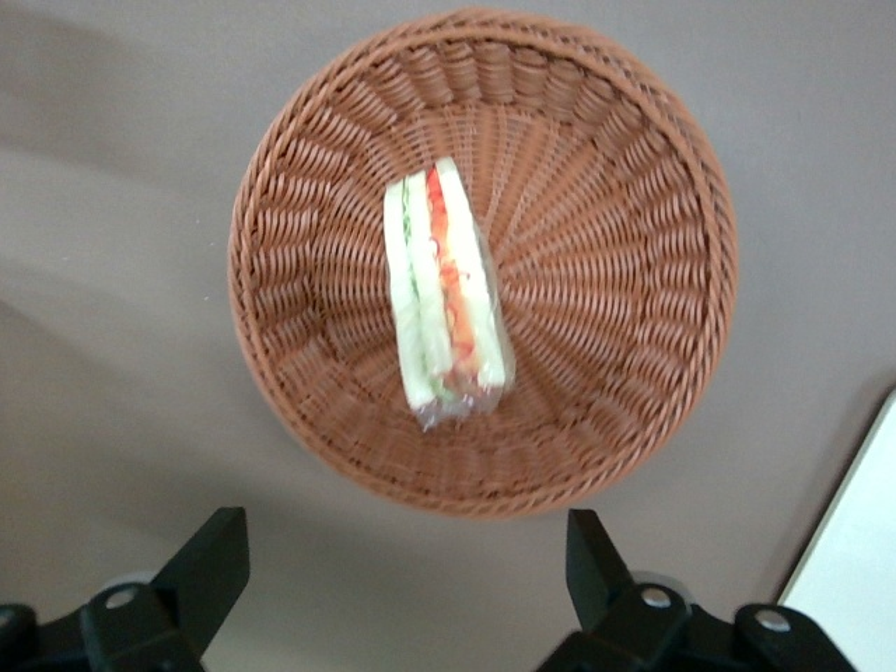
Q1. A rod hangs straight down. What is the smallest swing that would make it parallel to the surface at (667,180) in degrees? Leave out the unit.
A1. 26

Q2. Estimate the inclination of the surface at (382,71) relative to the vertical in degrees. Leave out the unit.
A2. 27

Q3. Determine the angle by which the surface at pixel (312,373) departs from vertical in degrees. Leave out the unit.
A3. 32

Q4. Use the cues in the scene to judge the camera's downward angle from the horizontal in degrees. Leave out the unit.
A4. 77

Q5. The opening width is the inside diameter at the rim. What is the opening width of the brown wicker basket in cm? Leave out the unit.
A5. 27.3

